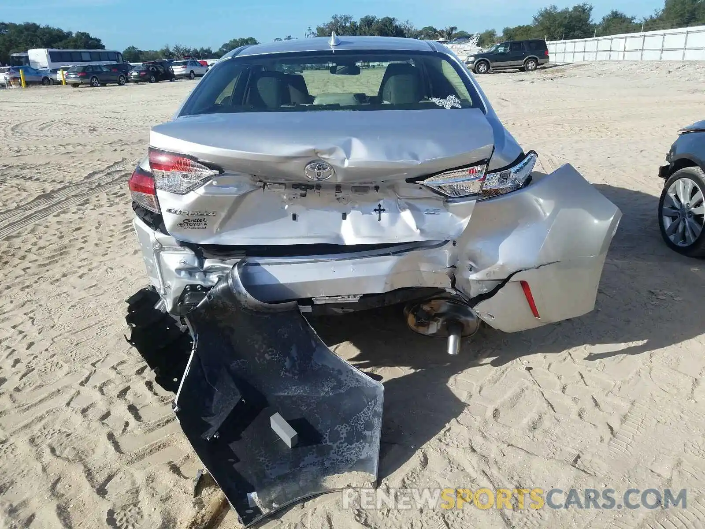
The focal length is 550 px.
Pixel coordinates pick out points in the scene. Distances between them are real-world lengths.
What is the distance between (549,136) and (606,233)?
28.3 ft

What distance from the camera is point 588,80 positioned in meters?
23.2

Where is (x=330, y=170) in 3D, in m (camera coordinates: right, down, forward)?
(-0.09, -0.41, 2.40)

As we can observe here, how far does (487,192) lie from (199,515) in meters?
1.87

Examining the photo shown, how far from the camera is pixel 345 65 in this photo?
3.67 m

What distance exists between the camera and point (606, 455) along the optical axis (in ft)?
8.34

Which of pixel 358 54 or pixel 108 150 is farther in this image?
pixel 108 150

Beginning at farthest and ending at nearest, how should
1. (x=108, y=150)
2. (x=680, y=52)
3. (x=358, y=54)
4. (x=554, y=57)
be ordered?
(x=554, y=57) → (x=680, y=52) → (x=108, y=150) → (x=358, y=54)

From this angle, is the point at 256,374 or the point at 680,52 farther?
the point at 680,52

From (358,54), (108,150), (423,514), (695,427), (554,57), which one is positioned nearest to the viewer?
(423,514)

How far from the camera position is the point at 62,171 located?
9211mm

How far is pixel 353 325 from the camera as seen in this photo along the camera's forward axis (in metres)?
3.77

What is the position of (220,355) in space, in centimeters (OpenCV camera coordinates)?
(-63, 43, 263)

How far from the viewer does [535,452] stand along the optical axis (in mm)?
2578

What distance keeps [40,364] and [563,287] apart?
3.09 meters

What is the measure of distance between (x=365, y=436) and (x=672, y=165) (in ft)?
13.0

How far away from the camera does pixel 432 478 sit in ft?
8.02

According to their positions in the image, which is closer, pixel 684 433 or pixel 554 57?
pixel 684 433

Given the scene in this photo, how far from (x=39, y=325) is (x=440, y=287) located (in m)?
2.95

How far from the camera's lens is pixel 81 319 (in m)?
3.99

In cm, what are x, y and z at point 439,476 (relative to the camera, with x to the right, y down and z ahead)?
(39, 94, 246)

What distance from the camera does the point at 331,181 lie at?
7.98ft

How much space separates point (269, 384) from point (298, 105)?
5.59 feet
